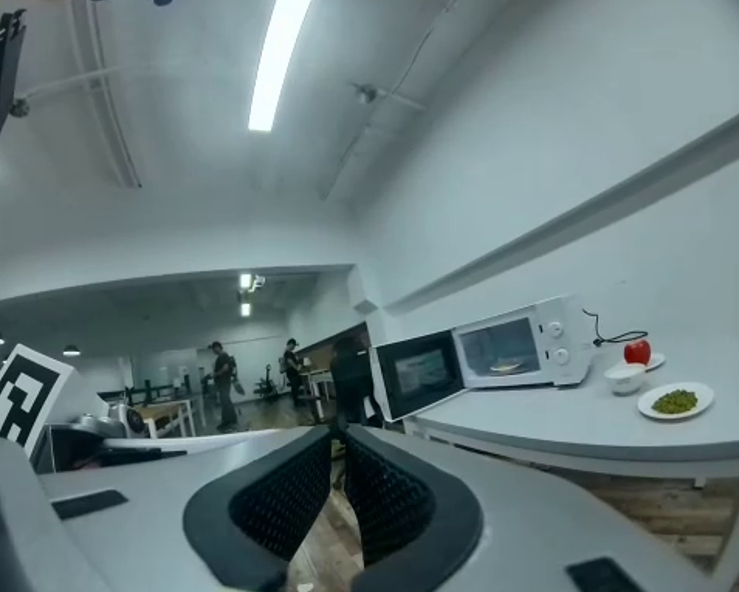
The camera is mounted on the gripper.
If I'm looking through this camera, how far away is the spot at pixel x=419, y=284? About 7.9 feet.
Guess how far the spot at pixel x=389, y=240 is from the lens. About 8.9 feet.
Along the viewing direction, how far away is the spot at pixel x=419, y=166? About 7.2 feet.
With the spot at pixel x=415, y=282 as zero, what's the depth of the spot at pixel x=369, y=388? About -2.3 feet.
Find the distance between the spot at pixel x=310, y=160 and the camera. About 8.3 feet.
